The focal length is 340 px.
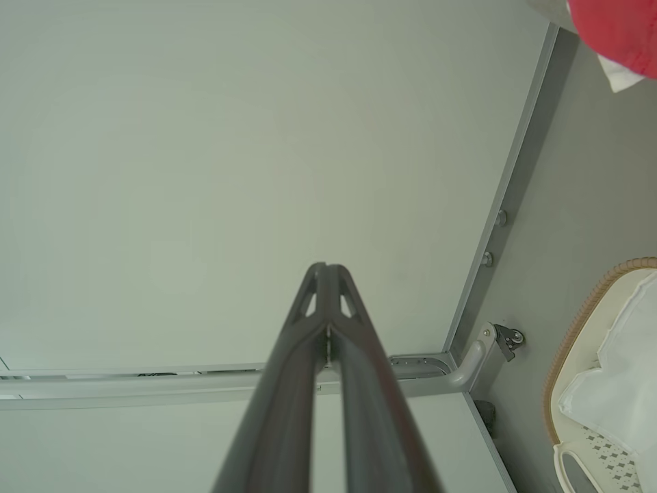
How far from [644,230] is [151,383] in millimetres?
983

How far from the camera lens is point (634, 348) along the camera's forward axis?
0.408m

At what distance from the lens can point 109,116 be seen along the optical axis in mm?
522

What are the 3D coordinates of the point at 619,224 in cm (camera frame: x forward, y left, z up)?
(51.6, -44.4, 3.4)

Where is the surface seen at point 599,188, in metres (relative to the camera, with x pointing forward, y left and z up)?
(0.550, -0.440, 0.094)

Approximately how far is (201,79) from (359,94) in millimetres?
259

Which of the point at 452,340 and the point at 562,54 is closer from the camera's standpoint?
the point at 562,54

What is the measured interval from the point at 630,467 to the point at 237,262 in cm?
68.9

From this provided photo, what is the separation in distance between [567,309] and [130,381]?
3.085ft

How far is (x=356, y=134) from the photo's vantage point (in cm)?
60.8

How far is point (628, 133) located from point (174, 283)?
0.842 metres

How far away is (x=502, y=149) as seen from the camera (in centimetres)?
65.1

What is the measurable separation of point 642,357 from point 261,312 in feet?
2.175

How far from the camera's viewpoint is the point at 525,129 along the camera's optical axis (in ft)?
2.076

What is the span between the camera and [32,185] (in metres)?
0.555

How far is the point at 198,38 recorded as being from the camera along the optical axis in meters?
0.491

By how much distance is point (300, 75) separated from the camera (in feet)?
1.791

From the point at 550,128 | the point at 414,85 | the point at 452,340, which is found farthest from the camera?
the point at 452,340

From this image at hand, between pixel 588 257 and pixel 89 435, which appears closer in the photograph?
pixel 588 257

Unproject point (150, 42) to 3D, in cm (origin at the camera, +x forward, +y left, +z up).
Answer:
(48.1, 26.5, 30.3)

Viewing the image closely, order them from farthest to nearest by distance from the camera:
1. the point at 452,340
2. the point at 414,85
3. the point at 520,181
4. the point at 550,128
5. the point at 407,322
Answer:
the point at 452,340 → the point at 407,322 → the point at 520,181 → the point at 550,128 → the point at 414,85

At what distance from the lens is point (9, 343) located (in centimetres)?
72.8

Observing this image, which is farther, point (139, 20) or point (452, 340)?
point (452, 340)
